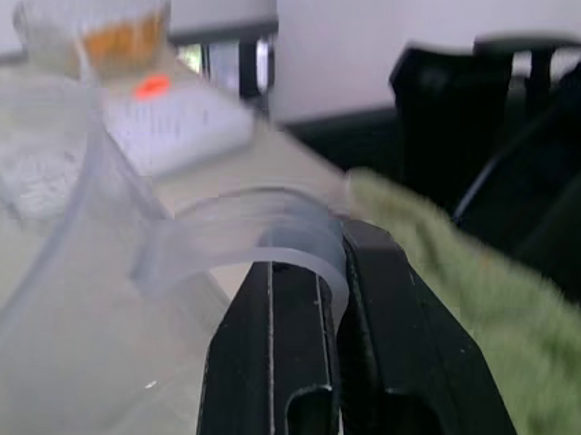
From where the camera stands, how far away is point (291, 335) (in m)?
0.065

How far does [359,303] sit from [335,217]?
0.77 inches

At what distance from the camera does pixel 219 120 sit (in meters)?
0.407

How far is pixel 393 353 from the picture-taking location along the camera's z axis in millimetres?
65

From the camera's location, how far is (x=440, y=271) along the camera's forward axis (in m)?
0.252

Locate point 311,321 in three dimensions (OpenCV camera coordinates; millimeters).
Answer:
(2, 13, 67)

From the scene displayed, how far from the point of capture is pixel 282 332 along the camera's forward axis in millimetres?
65

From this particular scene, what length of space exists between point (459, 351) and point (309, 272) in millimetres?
21

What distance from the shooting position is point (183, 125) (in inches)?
15.69

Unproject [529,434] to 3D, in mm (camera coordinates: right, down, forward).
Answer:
(84, 77, 202)

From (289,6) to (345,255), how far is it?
2.740ft

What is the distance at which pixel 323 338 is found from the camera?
2.58 inches

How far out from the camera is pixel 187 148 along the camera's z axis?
0.386 metres

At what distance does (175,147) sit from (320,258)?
1.045 feet

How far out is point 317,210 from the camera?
0.088 metres

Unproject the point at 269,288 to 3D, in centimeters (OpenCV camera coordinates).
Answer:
(-0.3, 0.9, 7.1)
